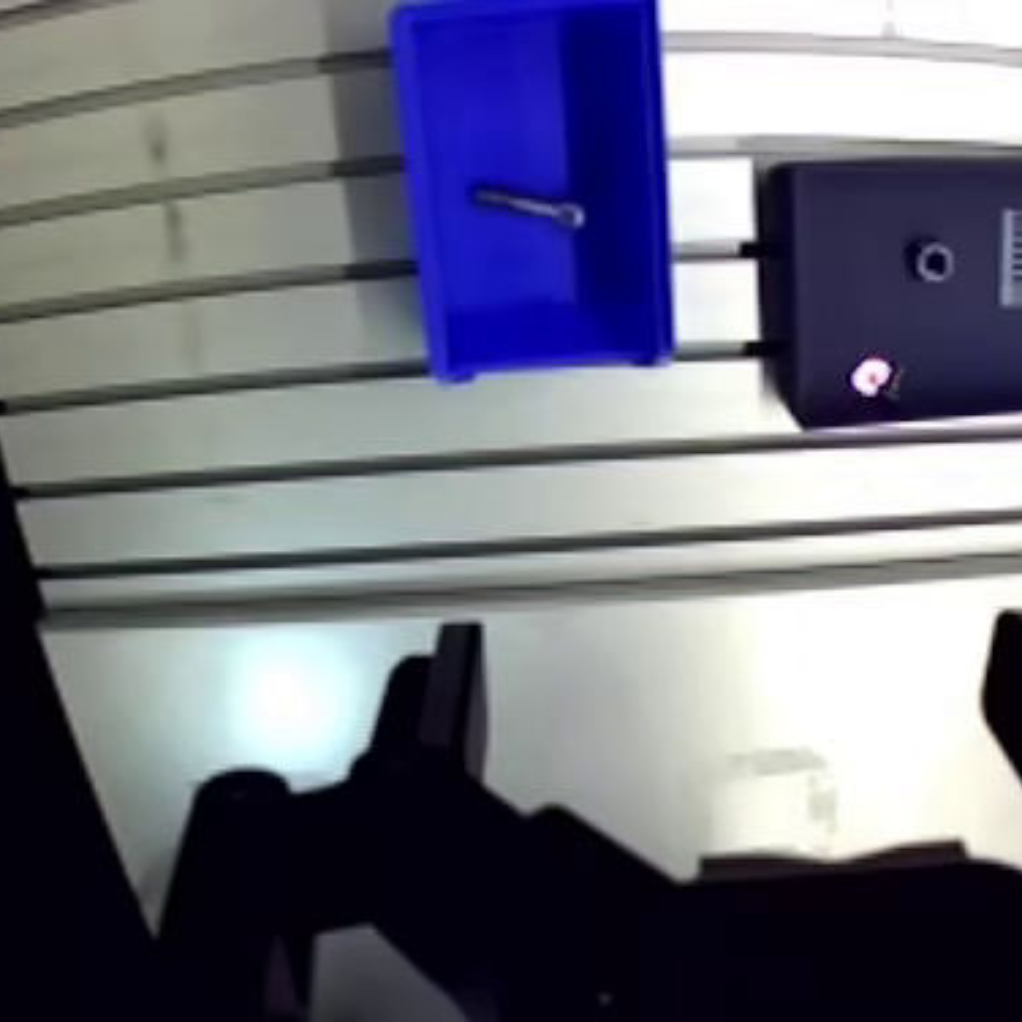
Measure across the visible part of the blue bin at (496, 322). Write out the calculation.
Actual size: about 10.3 cm
Opposite edges: (405, 193), (668, 179)
Size in the image = sqrt((668 - 405)^2 + (193 - 179)^2) = 263 px
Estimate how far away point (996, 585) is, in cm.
55.6
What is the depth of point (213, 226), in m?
0.462
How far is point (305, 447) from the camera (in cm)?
51.2
